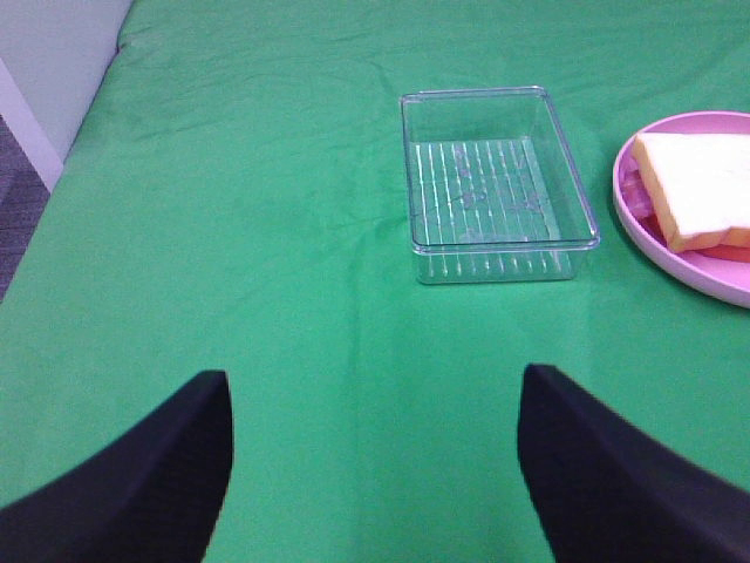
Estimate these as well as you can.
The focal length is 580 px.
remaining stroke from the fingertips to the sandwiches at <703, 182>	0.322 metres
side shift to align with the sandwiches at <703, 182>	0.252 metres right
